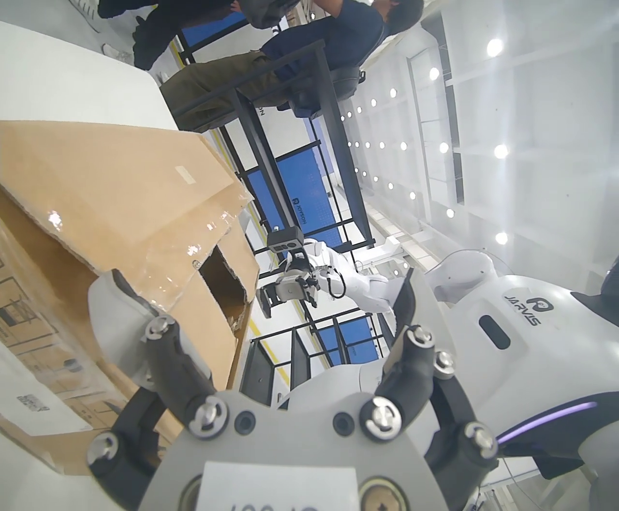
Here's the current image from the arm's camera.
How far into the scene is the point at (x=291, y=223), counting from the camera in feet? Digits only.
3.8
The point at (x=450, y=216) is how far from the camera in feet? Digits only.
18.1
Which object lies further away from the lens, the point at (x=334, y=109) or the point at (x=148, y=91)?
point at (x=334, y=109)
Estimate depth: the point at (x=393, y=142). Measure in feet. Digits only.
20.1
the point at (x=376, y=222) or the point at (x=177, y=40) nearer to camera
point at (x=177, y=40)
